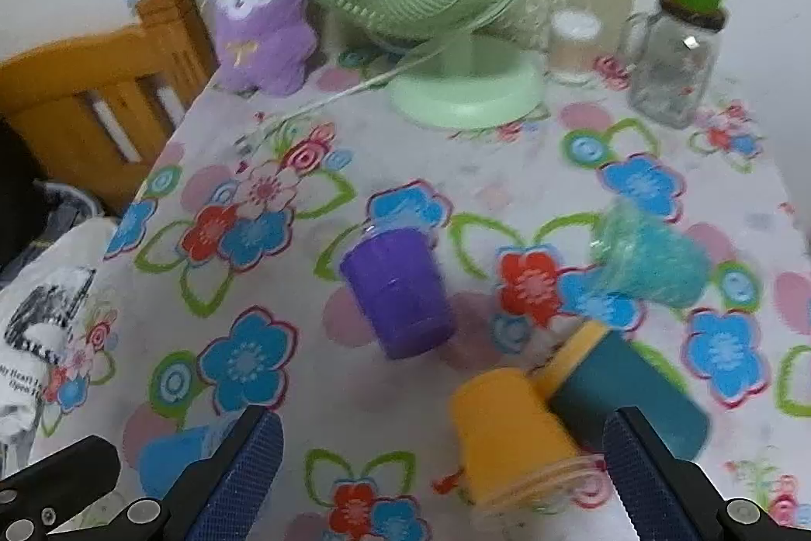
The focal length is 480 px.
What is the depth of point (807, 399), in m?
0.296
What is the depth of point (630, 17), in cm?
48.9
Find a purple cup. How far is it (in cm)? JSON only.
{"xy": [391, 271], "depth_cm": 30.9}
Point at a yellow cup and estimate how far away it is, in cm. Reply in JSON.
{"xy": [521, 453], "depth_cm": 23.9}
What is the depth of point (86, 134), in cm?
68.4
